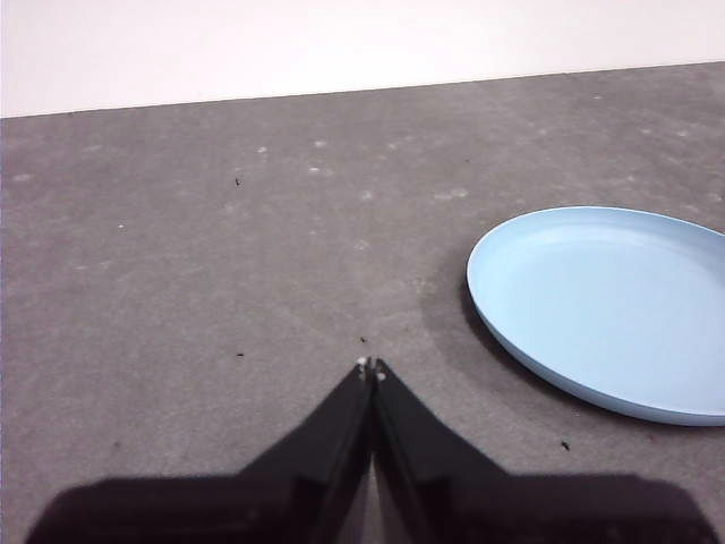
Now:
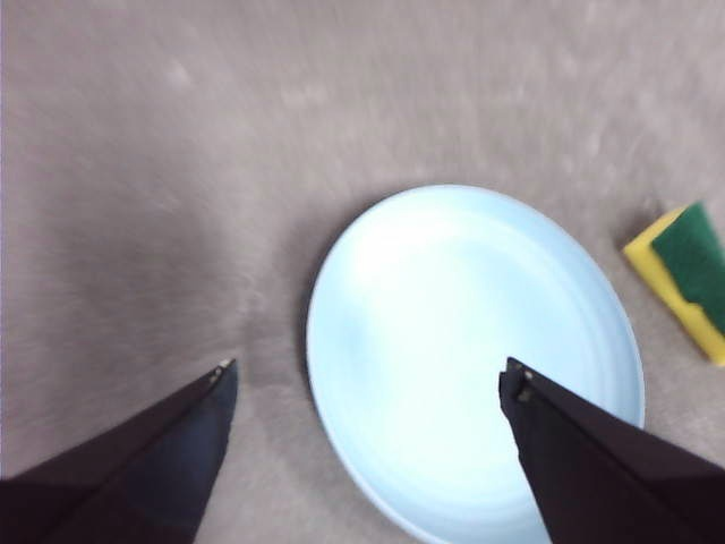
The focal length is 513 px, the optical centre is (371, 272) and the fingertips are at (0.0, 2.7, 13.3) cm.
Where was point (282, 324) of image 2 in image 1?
[450, 298]
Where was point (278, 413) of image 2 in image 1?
[453, 346]
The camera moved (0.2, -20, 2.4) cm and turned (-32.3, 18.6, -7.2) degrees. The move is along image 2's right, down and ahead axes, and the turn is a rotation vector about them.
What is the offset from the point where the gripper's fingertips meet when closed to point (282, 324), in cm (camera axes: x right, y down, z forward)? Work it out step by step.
Same point in image 1: (450, 298)
Lens distortion: small
Without the rotation = (450, 298) rotated by (32.3, -18.6, 7.2) degrees = (293, -19)
Disparity in y = -19 − 324 = -343 px
Pixels from centre = -19 − 272 = -291 px
Depth = (focal length × move down − pixels from centre × move ahead) / disparity = (513 × (-20) − (-291) × 2.4) / (-343) = (-10260 − (-698.4)) / (-343) = -9561.6 / (-343) = 27.9 cm
Right of the camera = (x − centre x) × depth / focal length = (282 − 371) × 27.9 / 513 = -4.8 cm
Down from the camera = (y − centre y) × depth / focal length = (324 − 272) × 27.9 / 513 = 2.8 cm
Offset = (right, down, depth) − fingertips = (-4.8, 2.8, 27.9) − (0.0, 2.7, 13.3) = (-4.8, 0.1, 14.6) cm
Would the fingertips close on that exact spot? no
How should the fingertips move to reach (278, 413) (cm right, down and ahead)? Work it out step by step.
Same point in image 1: (453, 346)
Lens distortion: small
Without the rotation = (453, 346) rotated by (32.3, -18.6, 7.2) degrees = (290, 40)
Disparity in y = 40 − 413 = -373 px
Pixels from centre = 40 − 272 = -232 px
Depth = (focal length × move down − pixels from centre × move ahead) / disparity = (513 × (-20) − (-232) × 2.4) / (-373) = (-10260 − (-556.8)) / (-373) = -9703.2 / (-373) = 26.0 cm
Right of the camera = (x − centre x) × depth / focal length = (278 − 371) × 26.0 / 513 = -4.7 cm
Down from the camera = (y − centre y) × depth / focal length = (413 − 272) × 26.0 / 513 = 7.1 cm
Offset = (right, down, depth) − fingertips = (-4.7, 7.1, 26.0) − (0.0, 2.7, 13.3) = (-4.7, 4.4, 12.7) cm
Would the fingertips close on that exact spot? no
